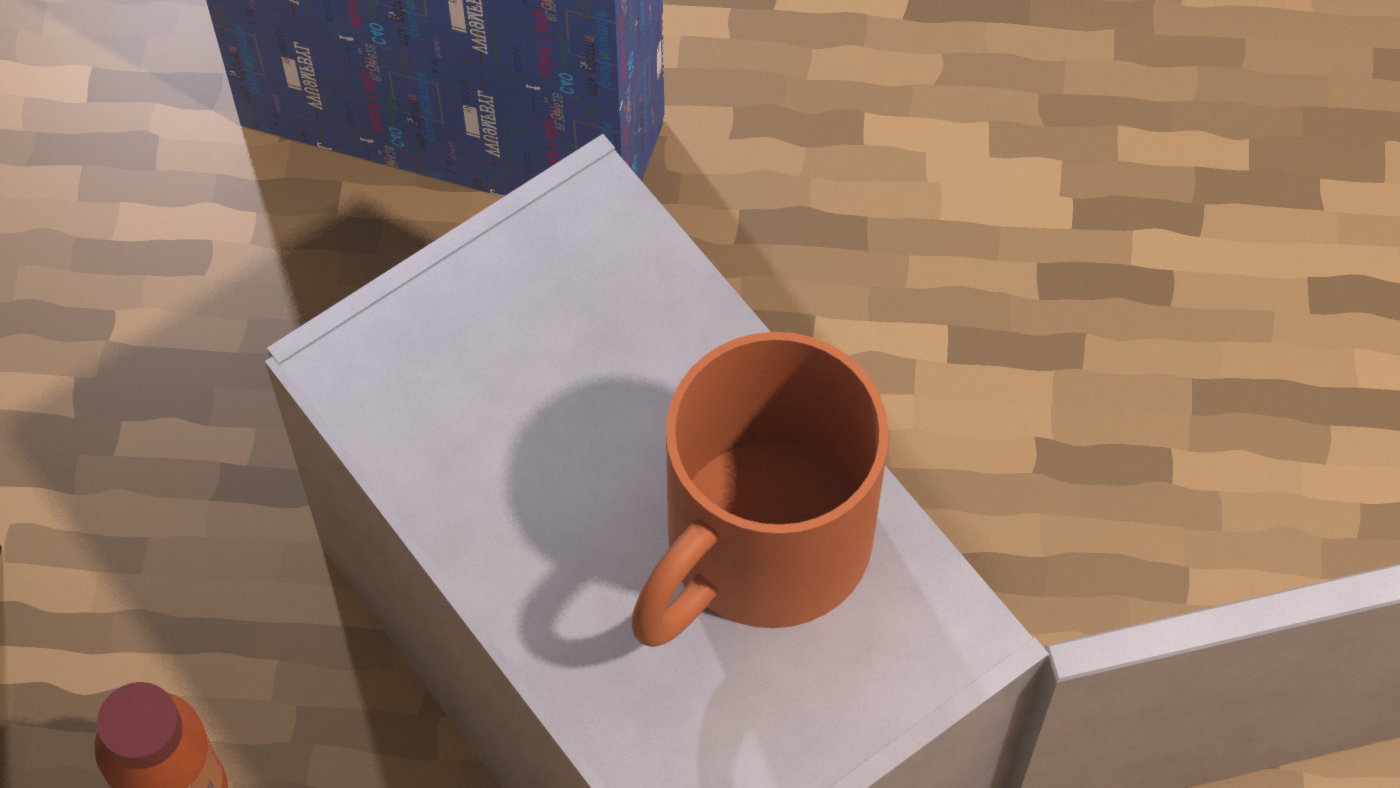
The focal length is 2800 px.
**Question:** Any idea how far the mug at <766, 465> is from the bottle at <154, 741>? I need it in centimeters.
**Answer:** 25.6 centimeters

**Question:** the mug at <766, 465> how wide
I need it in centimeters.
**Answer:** 7.1 centimeters

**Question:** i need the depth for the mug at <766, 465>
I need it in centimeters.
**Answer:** 99.6 centimeters

